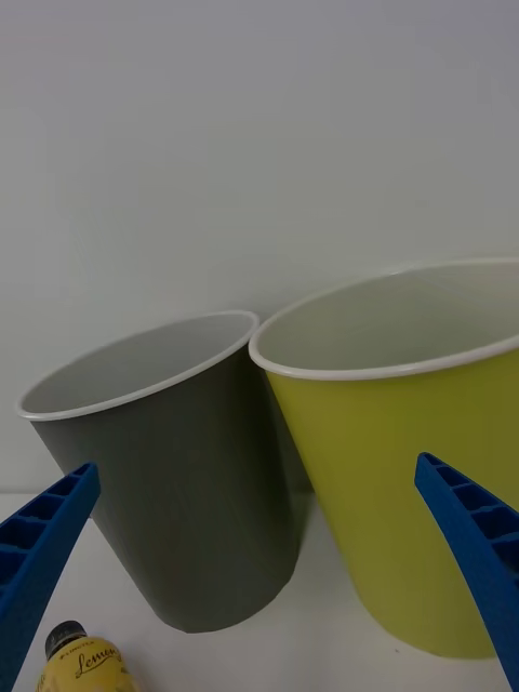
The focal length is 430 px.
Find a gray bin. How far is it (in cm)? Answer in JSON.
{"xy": [174, 487], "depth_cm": 29.8}
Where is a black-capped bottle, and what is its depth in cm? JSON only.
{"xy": [88, 665], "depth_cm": 28.6}
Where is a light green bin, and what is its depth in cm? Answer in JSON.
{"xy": [373, 476], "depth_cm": 23.6}
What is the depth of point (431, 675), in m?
0.279
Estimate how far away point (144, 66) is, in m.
0.378
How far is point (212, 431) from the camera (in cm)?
29.5
